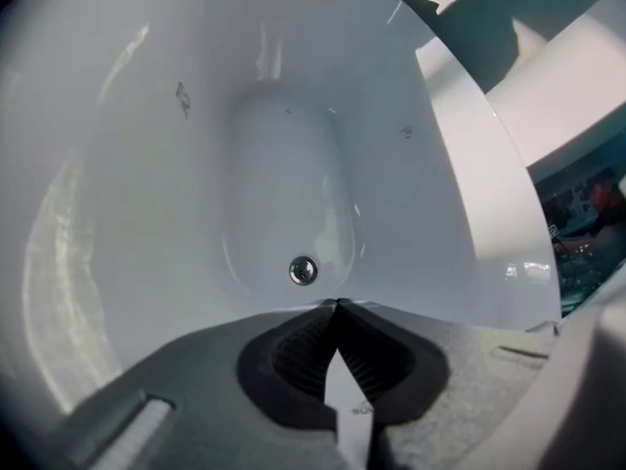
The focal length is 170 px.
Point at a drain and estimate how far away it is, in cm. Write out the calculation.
Position in the image: (302, 270)
Endpoints: (288, 271), (318, 271)
Size in pixels = 318 - 288 = 30 px
Physical size ≈ 7.0 cm
Distance = focal length × physical size / size in pixels = 170 × 7.0 / 30 = 39.7 cm
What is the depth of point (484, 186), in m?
0.275
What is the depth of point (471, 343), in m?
0.047
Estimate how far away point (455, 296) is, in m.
0.287
